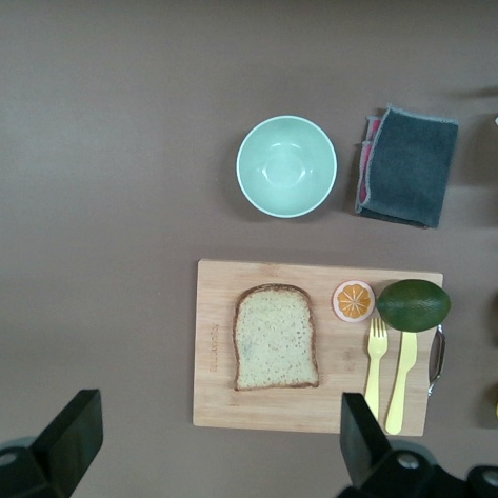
Operator: Do I correct left or right to get aligned with the wooden cutting board at 219,404? Reply in plain English.
Robot: I'm going with left.
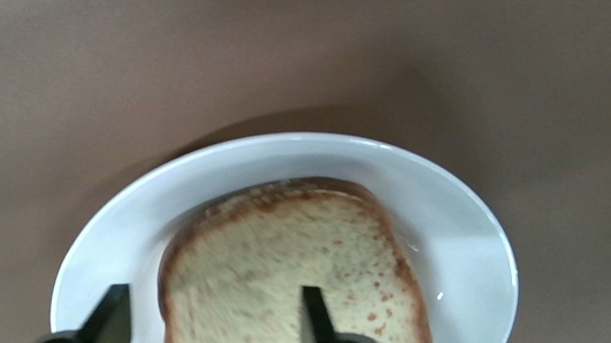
Operator: Do I correct left or right to get aligned with the round white plate at 458,227? Reply in plain English.
Robot: I'm going with right.
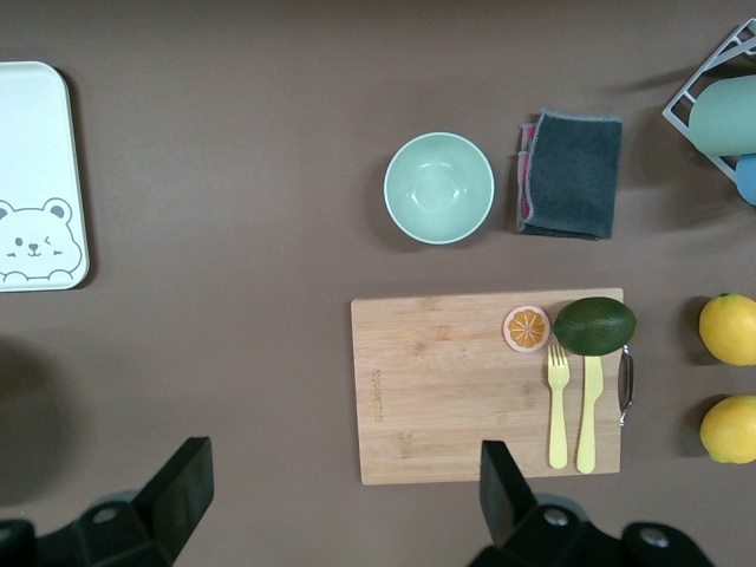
Operator: Do I correct left or right to get aligned with the cutting board at 487,386? Reply in plain English.
Robot: I'm going with right.
